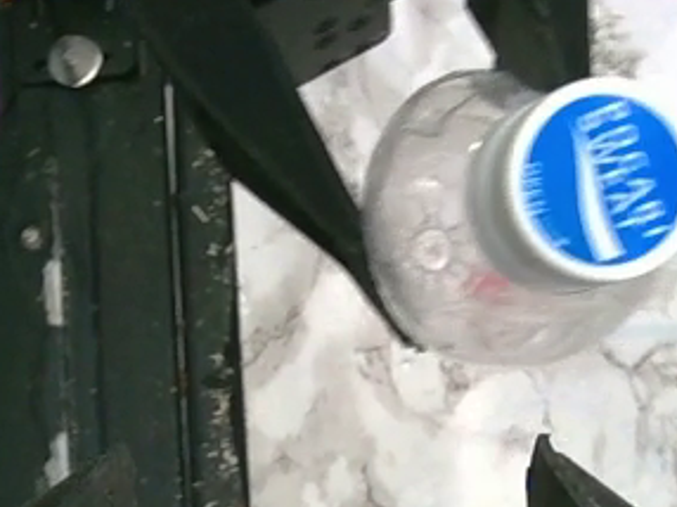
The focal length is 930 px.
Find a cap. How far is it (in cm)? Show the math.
Location: (595, 183)
Endpoints: (591, 79), (591, 280)
Size in the image = 280 - 79 = 201 px
True size: about 2.8 cm
Depth = focal length * true size / size in the image = 930 * 2.8 / 201 = 13.0 cm
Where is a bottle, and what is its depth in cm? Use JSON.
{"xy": [529, 214], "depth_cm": 13.1}
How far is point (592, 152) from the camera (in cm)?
13.1
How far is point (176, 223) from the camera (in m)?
0.509
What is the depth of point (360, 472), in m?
0.487
